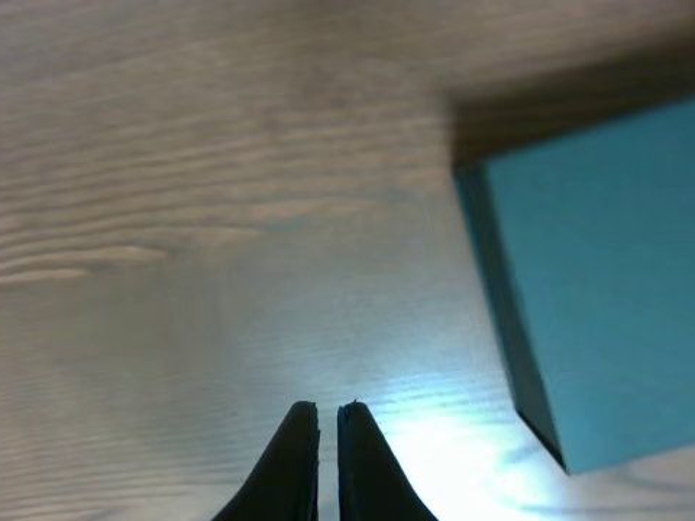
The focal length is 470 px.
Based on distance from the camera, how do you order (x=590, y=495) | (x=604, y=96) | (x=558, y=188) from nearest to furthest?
(x=558, y=188) → (x=604, y=96) → (x=590, y=495)

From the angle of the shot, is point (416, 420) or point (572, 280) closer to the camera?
point (572, 280)

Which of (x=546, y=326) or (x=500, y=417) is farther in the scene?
(x=500, y=417)

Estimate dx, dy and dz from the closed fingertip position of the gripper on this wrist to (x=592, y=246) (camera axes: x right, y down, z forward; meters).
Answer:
(0.133, -0.041, 0.155)

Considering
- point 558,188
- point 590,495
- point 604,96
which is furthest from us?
point 590,495

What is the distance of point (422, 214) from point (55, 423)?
0.32 m

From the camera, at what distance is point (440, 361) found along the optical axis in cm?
34.0

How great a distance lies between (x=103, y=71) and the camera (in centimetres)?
32.9

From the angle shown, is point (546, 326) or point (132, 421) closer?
point (546, 326)

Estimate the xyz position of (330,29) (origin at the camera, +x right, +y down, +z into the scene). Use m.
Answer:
(-0.012, -0.160, 0.325)

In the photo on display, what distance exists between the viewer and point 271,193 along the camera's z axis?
1.094 ft

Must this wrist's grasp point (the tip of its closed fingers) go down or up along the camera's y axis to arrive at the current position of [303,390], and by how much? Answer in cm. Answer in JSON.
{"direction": "down", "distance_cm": 6.1}

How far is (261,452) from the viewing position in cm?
34.7

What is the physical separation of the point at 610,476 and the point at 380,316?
0.672ft

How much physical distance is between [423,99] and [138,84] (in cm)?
20.2

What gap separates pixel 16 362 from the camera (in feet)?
1.13

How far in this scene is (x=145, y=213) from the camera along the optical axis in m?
0.34

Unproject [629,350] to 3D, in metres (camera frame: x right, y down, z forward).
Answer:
(0.150, 0.048, 0.254)

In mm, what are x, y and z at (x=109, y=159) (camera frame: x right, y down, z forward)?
(-173, -73, 334)

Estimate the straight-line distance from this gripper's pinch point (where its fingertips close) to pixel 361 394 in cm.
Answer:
25.6

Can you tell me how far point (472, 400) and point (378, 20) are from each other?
0.903 feet

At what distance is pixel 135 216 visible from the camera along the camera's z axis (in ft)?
1.10

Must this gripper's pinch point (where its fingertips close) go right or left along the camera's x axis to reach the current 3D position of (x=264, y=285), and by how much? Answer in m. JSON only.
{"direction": "left", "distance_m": 0.056}

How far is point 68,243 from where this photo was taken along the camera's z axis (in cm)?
33.9

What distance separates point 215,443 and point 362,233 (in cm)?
19.1

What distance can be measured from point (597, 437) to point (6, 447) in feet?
1.35

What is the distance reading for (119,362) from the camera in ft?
1.13
